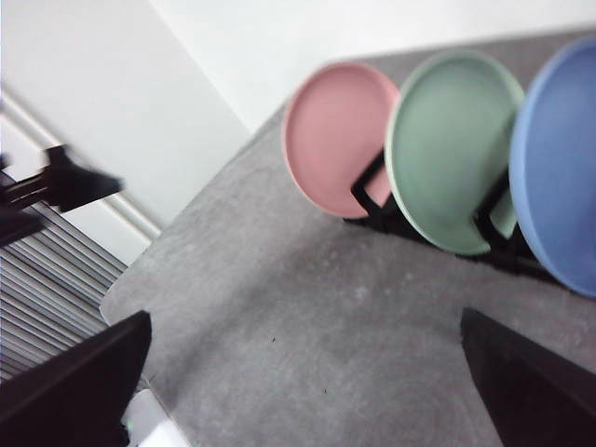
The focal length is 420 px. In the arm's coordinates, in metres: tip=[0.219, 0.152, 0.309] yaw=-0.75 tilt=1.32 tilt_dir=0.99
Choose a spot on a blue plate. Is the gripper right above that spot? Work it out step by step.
Blue plate: pixel (553, 144)
Spot straight below the gripper: below the picture
Offset right in the picture ~ 0.131 m
Offset up in the picture ~ 0.215 m
Picture right, in the arm's axes = (cos(yaw), sin(yaw)) = (cos(-0.75), sin(-0.75)) = (0.732, -0.682)
Picture up, in the arm's axes = (-sin(yaw), cos(yaw)) = (0.682, 0.732)
Move = offset right * picture right + offset up * picture up = 0.131 * (0.732, -0.682) + 0.215 * (0.682, 0.732) = (0.243, 0.068) m
Goal = tip + move = (0.219, 0.152) + (0.243, 0.068) = (0.462, 0.220) m
Distance to move = sqrt(0.243**2 + 0.068**2) = 0.252 m
Lined up (within 0.02 m)? 0.252 >= 0.02, so no
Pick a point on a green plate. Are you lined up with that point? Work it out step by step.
Green plate: pixel (450, 126)
Spot straight below the gripper: below the picture
Offset right in the picture ~ 0.075 m
Offset up in the picture ~ 0.311 m
Picture right, in the arm's axes = (cos(yaw), sin(yaw)) = (cos(-0.75), sin(-0.75)) = (0.732, -0.682)
Picture up, in the arm's axes = (-sin(yaw), cos(yaw)) = (0.682, 0.732)
Move = offset right * picture right + offset up * picture up = 0.075 * (0.732, -0.682) + 0.311 * (0.682, 0.732) = (0.267, 0.177) m
Goal = tip + move = (0.219, 0.152) + (0.267, 0.177) = (0.486, 0.329) m
Distance to move = sqrt(0.267**2 + 0.177**2) = 0.320 m
Lined up (within 0.02 m)? 0.320 >= 0.02, so no
